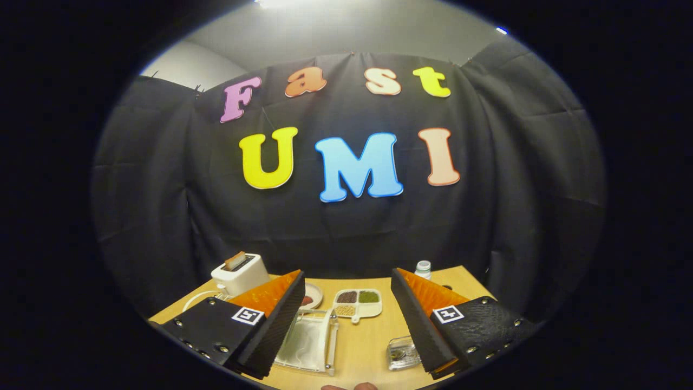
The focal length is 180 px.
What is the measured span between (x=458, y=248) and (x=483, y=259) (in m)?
0.194

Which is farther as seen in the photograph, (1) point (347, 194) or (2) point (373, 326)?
(1) point (347, 194)

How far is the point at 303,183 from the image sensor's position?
2.291 feet

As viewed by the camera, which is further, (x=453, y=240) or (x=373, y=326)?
(x=453, y=240)

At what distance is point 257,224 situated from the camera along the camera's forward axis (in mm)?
710

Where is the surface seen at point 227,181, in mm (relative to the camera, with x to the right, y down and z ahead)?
(-580, -109, 680)

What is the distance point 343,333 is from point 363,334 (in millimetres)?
53

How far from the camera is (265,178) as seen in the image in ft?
2.262

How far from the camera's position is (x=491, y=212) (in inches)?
26.64

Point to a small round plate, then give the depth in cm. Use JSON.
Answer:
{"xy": [313, 296], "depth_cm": 51.9}

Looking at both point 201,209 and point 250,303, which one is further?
point 201,209

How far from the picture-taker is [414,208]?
0.714m

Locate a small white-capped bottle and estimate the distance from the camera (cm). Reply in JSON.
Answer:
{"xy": [423, 267], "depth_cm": 39.5}

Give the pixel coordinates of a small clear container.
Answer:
(401, 354)

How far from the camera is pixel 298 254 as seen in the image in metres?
0.730

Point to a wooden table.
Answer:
(363, 346)

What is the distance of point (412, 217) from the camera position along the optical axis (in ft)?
2.356

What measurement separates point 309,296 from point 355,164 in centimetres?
59.4

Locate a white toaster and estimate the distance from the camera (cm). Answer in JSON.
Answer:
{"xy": [240, 273], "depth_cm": 42.6}

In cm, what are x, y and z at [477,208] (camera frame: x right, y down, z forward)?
(60.7, 3.5, 69.8)

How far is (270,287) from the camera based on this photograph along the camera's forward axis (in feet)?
0.340

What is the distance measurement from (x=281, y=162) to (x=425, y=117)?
67.8 centimetres
